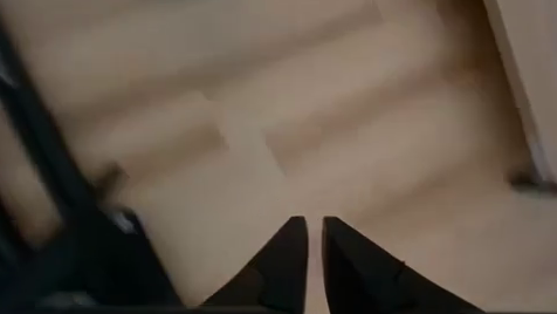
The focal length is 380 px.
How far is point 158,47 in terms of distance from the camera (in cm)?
27.3

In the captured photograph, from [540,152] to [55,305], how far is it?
1.202 feet

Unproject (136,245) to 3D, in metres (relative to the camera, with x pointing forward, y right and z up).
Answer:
(0.263, -0.099, -0.062)

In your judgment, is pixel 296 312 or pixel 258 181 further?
pixel 258 181

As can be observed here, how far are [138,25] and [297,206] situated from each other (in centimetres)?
17.6

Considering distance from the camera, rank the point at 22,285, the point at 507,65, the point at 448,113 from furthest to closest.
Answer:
1. the point at 448,113
2. the point at 507,65
3. the point at 22,285

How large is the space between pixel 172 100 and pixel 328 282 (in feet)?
0.708

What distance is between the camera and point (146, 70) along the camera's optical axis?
27.2 cm

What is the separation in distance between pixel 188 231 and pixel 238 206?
0.135 ft

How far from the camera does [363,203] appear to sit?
0.310 meters

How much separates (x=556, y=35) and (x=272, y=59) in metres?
0.216

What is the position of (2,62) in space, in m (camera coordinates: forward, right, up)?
(0.240, -0.174, 0.059)

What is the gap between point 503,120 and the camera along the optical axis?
13.01 inches

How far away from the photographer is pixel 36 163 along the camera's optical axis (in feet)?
0.813

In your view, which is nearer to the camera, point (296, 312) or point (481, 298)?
point (296, 312)

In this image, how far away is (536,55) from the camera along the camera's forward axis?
0.930ft

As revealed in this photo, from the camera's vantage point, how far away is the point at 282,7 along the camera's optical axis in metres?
0.288

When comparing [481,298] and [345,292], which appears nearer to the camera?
[345,292]

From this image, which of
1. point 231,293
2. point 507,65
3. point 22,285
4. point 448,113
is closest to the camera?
point 231,293

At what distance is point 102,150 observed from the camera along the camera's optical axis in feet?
0.882

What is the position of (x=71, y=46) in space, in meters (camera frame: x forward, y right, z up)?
(0.261, -0.141, 0.075)

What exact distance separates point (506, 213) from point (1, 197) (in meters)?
0.402

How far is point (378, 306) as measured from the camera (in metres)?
0.061
